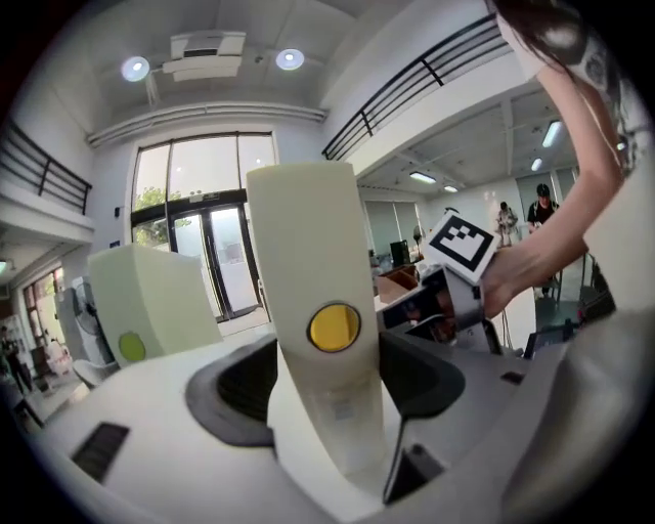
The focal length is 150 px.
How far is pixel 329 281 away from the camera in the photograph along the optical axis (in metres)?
0.072

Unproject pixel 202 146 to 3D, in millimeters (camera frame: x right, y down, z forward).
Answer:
(-3008, -2683, 2554)

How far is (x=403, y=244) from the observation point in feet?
14.313

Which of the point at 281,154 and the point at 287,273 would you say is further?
the point at 281,154

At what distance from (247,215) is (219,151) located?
1.810 m

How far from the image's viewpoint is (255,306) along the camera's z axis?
10.238ft

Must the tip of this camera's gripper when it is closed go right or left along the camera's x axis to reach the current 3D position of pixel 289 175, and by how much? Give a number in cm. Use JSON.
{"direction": "left", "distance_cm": 2.7}

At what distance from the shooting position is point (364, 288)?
0.074 metres

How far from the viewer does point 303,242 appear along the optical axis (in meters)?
0.071

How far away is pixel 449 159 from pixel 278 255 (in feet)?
15.449

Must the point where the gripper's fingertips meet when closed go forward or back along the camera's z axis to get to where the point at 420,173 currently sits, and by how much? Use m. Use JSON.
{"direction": "forward", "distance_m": 2.814}

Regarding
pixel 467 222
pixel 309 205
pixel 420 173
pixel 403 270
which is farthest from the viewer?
pixel 420 173

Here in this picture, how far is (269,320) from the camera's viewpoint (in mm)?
2486

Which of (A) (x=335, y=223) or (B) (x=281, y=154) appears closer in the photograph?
(A) (x=335, y=223)

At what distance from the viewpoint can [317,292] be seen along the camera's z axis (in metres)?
0.072

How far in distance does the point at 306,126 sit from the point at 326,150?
1050 millimetres

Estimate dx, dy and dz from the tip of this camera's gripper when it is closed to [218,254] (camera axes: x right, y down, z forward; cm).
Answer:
(-229.1, -14.5, 270.4)

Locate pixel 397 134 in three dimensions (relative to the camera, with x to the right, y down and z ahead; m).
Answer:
(1.099, -1.964, 1.909)

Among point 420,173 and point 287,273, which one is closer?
point 287,273

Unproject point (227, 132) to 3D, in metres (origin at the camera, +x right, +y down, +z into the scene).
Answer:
(-2.528, -3.193, 2.801)

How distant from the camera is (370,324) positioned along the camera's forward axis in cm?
7.6

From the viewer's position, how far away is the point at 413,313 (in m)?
0.129

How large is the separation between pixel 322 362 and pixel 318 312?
1.20 inches

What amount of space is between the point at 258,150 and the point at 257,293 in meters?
3.487

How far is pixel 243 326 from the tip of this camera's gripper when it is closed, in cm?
296.3

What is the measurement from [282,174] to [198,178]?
164.00 inches

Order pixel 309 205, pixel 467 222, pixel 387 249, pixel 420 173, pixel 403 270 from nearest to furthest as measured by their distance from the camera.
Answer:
pixel 309 205 < pixel 467 222 < pixel 403 270 < pixel 420 173 < pixel 387 249
